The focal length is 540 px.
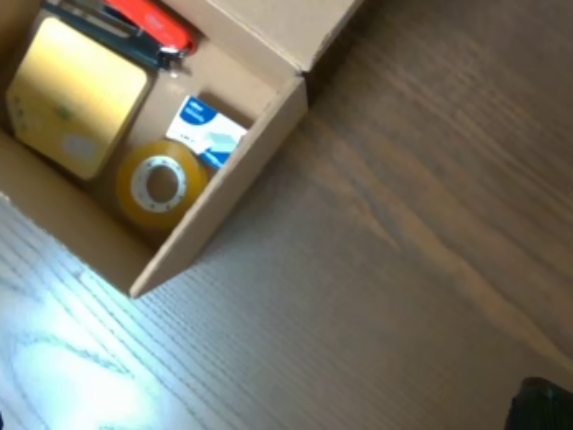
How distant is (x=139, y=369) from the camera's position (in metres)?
0.356

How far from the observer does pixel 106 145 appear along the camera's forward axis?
0.335m

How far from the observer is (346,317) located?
0.346m

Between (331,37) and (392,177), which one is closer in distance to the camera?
(331,37)

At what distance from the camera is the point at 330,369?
1.141 ft

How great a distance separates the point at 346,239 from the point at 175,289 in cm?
11.7

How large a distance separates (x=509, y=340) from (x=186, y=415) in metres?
0.214

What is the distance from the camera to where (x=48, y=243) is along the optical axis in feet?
1.170

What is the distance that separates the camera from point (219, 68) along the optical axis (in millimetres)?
341

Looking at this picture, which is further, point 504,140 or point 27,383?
point 27,383

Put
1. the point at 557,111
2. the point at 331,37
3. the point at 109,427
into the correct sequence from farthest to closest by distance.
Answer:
the point at 109,427 → the point at 557,111 → the point at 331,37

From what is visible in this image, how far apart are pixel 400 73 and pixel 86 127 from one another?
7.92 inches

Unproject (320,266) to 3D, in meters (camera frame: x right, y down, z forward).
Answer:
(0.021, 0.033, 0.346)

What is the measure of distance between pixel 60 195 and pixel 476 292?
0.261m

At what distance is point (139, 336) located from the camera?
35.5cm

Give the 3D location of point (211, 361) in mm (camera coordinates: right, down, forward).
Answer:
(-50, 98, 353)

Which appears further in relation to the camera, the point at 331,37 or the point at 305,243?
the point at 305,243

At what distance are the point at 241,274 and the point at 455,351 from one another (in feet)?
0.471

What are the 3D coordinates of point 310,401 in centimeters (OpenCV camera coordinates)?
(1.5, 12.2, 34.9)

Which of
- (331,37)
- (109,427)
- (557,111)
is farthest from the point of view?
(109,427)

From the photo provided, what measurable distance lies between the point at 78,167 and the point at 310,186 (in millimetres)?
150

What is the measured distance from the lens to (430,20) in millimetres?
335

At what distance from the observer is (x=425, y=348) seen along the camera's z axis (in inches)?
13.51
